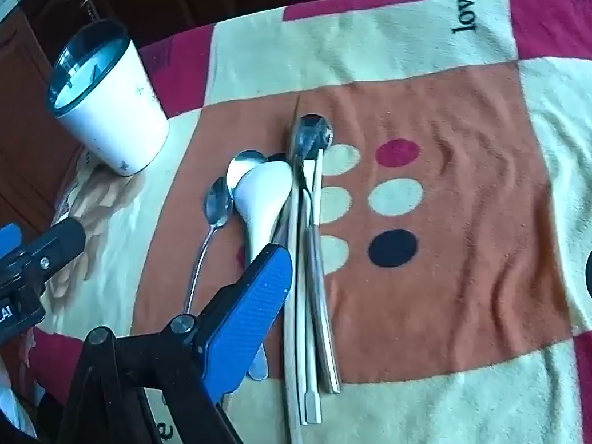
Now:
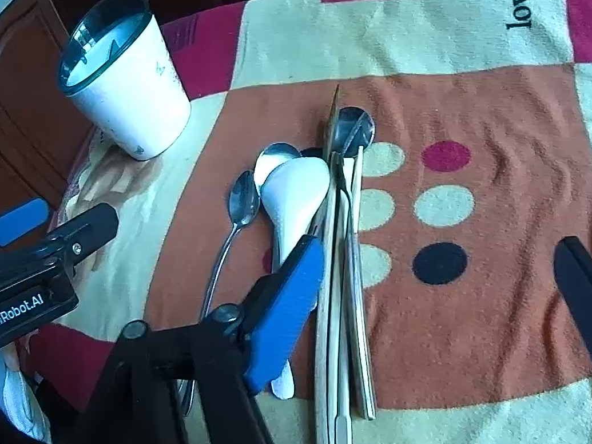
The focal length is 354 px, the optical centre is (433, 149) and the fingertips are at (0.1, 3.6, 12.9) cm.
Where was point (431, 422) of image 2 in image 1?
[392, 395]
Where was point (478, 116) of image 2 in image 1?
[427, 115]
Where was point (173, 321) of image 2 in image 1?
[158, 318]
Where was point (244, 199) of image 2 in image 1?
[219, 203]
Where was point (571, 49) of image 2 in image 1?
[515, 47]
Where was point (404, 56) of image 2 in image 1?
[359, 66]
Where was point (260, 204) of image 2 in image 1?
[233, 206]
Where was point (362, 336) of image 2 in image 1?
[325, 318]
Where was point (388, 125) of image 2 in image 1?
[345, 128]
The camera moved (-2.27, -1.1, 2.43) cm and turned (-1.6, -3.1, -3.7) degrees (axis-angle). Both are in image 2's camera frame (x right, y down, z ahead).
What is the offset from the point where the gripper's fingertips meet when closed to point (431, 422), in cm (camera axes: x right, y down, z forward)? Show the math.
Match in image 1: (392, 395)
Lens distortion: too large to triangulate
Estimated depth ≈ 15.0 cm
Right of the camera ≈ -0.1 cm
Down from the camera ≈ 14.8 cm
Offset = (right, down, depth) - fingertips = (-0.1, 14.8, 15.0) - (0.1, 3.6, 12.9) = (-0.2, 11.2, 2.1) cm
Would closing now pinch that exact spot? no
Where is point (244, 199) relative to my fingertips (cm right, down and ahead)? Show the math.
Match in image 1: (219, 203)
Lens distortion: large, but it has little effect on this depth
Without the rotation = (219, 203) rotated by (1.6, 3.1, 3.7) degrees = (242, 179)
Disparity in y = 179 - 199 = -20 px
Pixels from centre = 179 - 149 = 30 px
Depth = (focal length * move down - pixels from centre * move ahead) / disparity = (354 * (-1.1) - 30 * 2.43) / (-20) = (-389.4 - 72.9) / (-20) = -462.3 / (-20) = 23.1 cm
Right of the camera ≈ -13.8 cm
Down from the camera ≈ 3.7 cm
Offset = (right, down, depth) - fingertips = (-13.8, 3.7, 23.1) - (0.1, 3.6, 12.9) = (-13.9, 0.1, 10.2) cm
Would closing now pinch that exact spot? no
